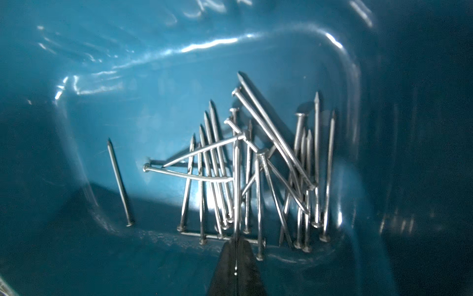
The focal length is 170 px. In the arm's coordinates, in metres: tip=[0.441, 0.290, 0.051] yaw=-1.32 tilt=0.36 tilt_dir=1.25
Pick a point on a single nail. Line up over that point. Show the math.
Single nail: pixel (237, 184)
Spot straight below the gripper: (245, 219)
Offset right in the picture ≈ -0.006 m
Offset up in the picture ≈ 0.025 m
Picture right, in the arm's axes = (cos(yaw), sin(yaw)) = (cos(-1.32), sin(-1.32)) = (0.248, -0.969)
Picture up, in the arm's axes = (-sin(yaw), cos(yaw)) = (0.969, 0.248)
Move = offset right × picture right + offset up × picture up = -0.006 × (0.248, -0.969) + 0.025 × (0.969, 0.248) = (0.023, 0.012) m
Target = tip + move = (0.441, 0.290) + (0.023, 0.012) = (0.464, 0.302) m
Distance to move = √(0.023² + 0.012²) = 0.026 m
Lined up before the move (within 0.02 m)? 0.026 ≥ 0.02, so no
